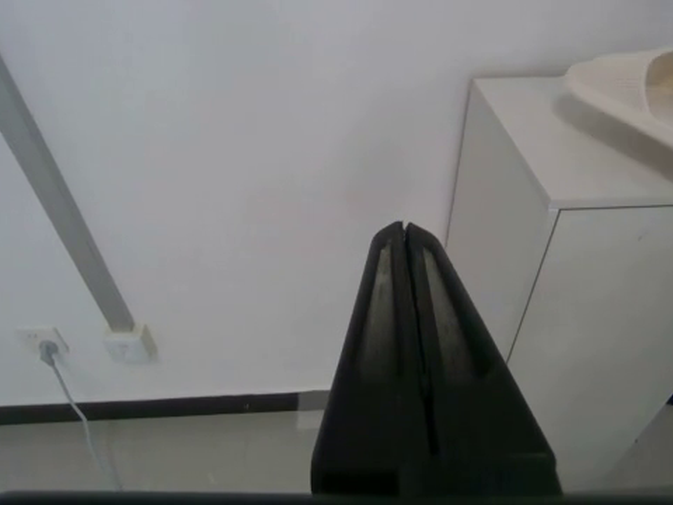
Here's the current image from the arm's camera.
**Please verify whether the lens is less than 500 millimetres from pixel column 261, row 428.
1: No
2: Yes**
1: No

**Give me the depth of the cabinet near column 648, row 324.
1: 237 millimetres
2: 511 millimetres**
2: 511 millimetres

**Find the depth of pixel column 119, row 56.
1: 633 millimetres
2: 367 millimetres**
1: 633 millimetres

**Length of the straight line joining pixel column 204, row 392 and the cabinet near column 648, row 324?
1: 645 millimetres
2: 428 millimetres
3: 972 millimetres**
3: 972 millimetres

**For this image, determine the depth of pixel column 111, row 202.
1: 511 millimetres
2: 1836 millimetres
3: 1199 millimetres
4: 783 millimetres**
4: 783 millimetres

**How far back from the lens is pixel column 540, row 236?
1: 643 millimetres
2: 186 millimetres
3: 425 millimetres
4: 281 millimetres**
3: 425 millimetres

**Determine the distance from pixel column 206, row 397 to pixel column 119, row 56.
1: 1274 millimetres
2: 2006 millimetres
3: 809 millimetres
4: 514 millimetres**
3: 809 millimetres

